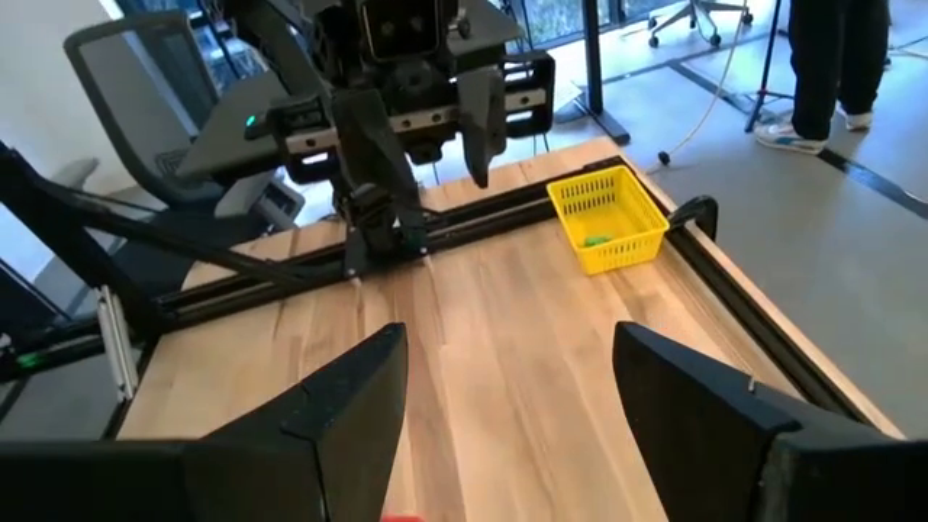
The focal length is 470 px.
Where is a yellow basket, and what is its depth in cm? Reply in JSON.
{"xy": [609, 218], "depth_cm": 66.0}
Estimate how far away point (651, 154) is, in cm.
225.7
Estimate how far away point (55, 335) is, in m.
0.719
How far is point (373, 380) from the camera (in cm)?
7.8
